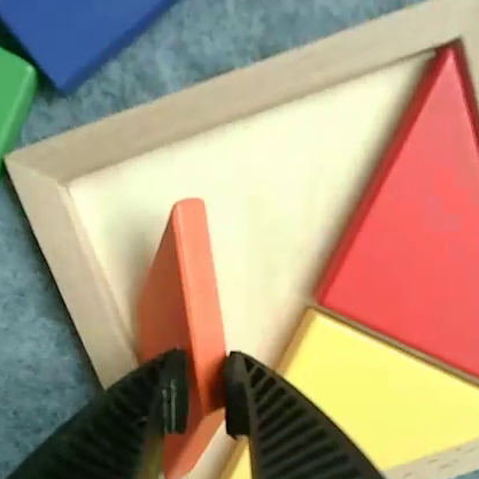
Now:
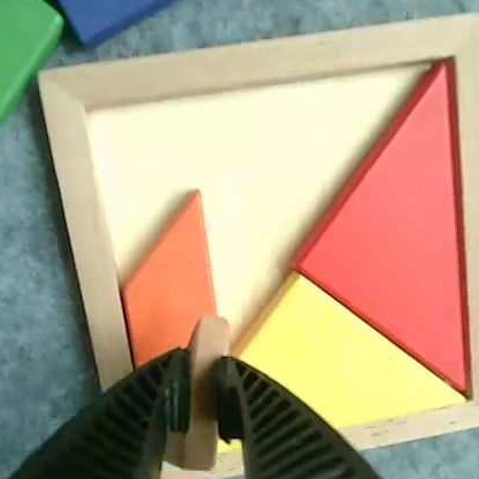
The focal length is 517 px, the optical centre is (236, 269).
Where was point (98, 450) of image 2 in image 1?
on the gripper
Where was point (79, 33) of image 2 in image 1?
[54, 81]
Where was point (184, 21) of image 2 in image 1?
[167, 43]
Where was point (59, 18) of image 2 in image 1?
[30, 70]
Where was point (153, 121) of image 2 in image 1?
[149, 160]
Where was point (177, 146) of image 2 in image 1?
[179, 182]
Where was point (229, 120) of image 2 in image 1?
[231, 145]
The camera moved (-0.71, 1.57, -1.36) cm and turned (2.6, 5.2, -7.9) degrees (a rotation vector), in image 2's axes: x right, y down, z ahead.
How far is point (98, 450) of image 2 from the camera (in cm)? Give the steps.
Same point in image 1: it moves with the camera, so can't triangulate
Depth ~ 9.0 cm
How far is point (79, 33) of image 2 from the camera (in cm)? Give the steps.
Same point in image 1: (54, 81)
Lens distortion: small
Corrected for the turn = (54, 81) rotated by (-2.6, -5.2, 7.9) degrees = (30, 74)
Shift in x = 30 - 79 = -49 px
Pixels from centre = 30 - 236 = -206 px
Depth = (focal length * move right - pixels from centre * move ahead) / shift = (517 * (-0.71) - (-206) * (-1.36)) / (-49) = (-367.07 - 280.16) / (-49) = -647.23 / (-49) = 13.2 cm
